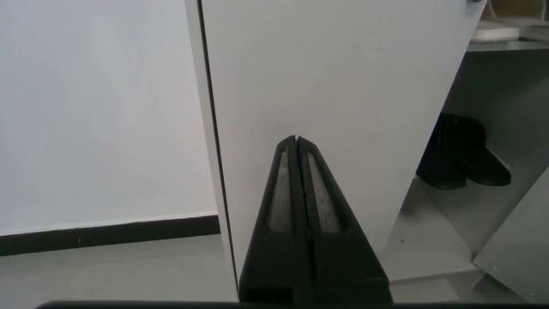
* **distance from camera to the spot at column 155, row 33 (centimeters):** 43.3
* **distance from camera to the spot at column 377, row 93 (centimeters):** 27.4
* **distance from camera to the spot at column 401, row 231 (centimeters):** 59.0
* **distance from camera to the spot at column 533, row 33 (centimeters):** 32.6
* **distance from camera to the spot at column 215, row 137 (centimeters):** 27.3
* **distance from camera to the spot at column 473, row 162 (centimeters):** 44.3
